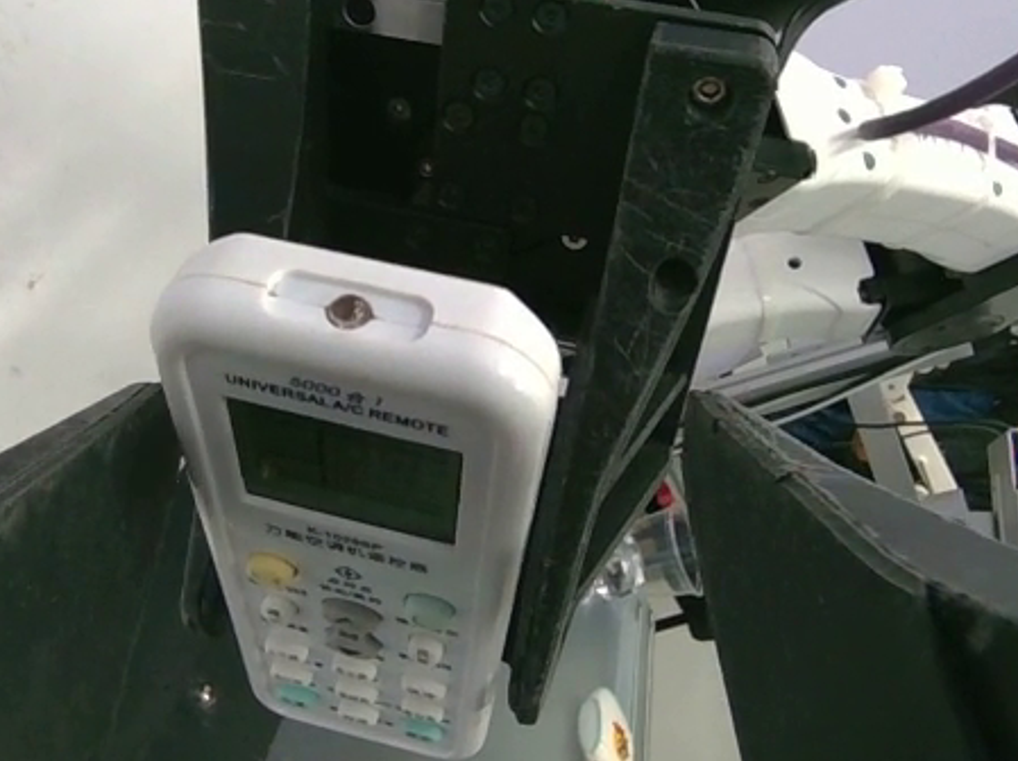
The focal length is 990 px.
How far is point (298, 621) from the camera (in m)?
0.156
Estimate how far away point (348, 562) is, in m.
0.140
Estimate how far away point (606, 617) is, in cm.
94.5
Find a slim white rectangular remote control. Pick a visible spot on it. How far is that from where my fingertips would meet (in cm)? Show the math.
Where the fingertips would meet: at (427, 404), depth ≈ 14.9 cm
Slim white rectangular remote control: at (357, 370), depth ≈ 10.8 cm
Ahead = object depth - fingertip depth = 10.8 - 14.9 = -4.1 cm
Right of the fingertips ≈ -0.6 cm
Down from the fingertips ≈ -0.8 cm
Straight-line distance = √(ahead² + right² + down²) = √((-4.1)² + (-0.6)² + (-0.8)²) = 4.2 cm
